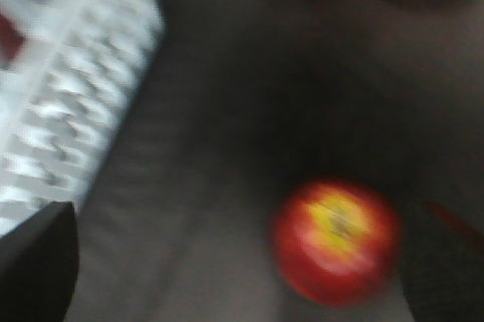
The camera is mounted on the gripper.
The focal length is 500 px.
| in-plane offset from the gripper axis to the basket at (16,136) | Left by 10 cm / down by 2 cm. |
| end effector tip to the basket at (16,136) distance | 15 cm. |
